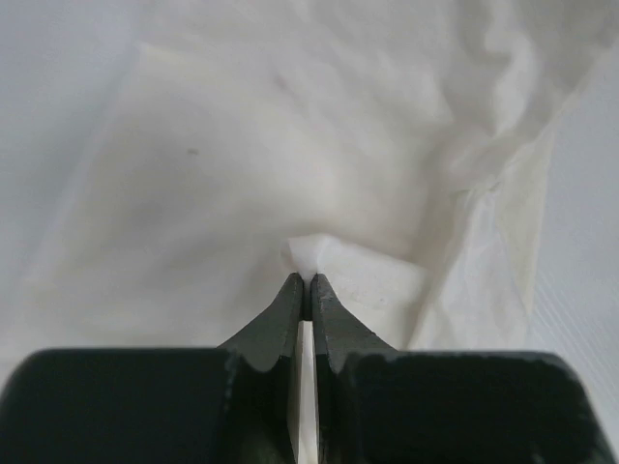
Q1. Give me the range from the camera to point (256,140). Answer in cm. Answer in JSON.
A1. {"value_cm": 16.4}

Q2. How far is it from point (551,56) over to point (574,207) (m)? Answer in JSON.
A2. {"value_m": 0.081}

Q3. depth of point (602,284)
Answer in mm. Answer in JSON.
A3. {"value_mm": 222}

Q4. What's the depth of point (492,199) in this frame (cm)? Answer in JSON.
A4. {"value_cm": 18.8}

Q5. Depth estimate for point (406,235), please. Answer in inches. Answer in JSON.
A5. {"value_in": 7.2}

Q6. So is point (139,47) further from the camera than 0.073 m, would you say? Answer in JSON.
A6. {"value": true}

